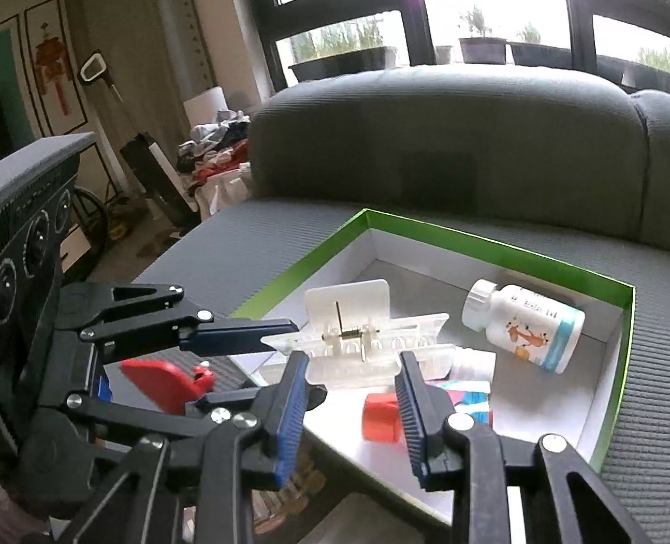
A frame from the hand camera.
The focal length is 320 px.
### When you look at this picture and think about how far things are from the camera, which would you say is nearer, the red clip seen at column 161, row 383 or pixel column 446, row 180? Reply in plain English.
I'd say the red clip seen at column 161, row 383.

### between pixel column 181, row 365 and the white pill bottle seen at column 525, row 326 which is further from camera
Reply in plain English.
pixel column 181, row 365

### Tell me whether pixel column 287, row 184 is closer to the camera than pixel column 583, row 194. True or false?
False

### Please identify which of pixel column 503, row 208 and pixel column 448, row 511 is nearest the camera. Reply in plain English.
Going with pixel column 448, row 511.

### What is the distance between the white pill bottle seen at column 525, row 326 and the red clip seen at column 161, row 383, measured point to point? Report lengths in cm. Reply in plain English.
Around 27.6 cm.

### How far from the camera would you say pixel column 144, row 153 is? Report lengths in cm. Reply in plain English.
I'd estimate 112.0 cm.

